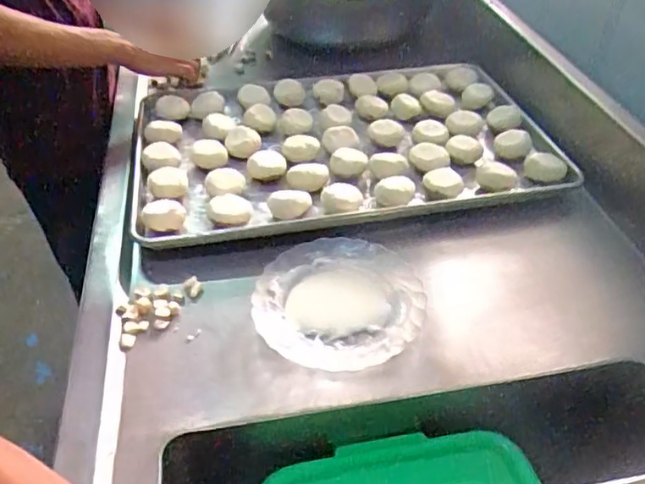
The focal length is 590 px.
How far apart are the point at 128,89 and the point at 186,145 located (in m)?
0.14

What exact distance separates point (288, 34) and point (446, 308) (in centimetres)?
78.7

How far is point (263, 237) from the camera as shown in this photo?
0.75m

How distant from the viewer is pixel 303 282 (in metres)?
0.69

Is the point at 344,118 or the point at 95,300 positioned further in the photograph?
the point at 344,118

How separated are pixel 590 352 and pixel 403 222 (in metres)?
0.28

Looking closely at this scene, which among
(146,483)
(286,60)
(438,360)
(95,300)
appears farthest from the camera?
(286,60)

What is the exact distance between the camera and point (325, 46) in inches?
52.14

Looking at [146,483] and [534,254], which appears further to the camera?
[534,254]

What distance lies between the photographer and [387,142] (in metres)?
0.96

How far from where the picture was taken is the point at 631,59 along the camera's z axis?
1024 millimetres

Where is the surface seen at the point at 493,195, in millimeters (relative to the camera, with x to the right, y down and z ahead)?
(239, -64, 824)

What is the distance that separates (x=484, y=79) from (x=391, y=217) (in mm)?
468

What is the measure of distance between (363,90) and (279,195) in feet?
1.18

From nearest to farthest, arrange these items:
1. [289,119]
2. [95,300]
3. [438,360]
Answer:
1. [438,360]
2. [95,300]
3. [289,119]

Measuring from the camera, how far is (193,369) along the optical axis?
617 millimetres

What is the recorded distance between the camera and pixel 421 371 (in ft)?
1.98

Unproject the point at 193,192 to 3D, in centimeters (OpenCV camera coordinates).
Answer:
(-17.8, -6.8, 81.3)

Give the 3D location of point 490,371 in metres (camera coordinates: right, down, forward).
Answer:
(0.173, 0.133, 0.606)

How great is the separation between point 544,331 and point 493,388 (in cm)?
9.2

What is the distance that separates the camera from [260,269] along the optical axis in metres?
0.71

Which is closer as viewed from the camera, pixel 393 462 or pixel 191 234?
pixel 393 462

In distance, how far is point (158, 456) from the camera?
1.787 feet
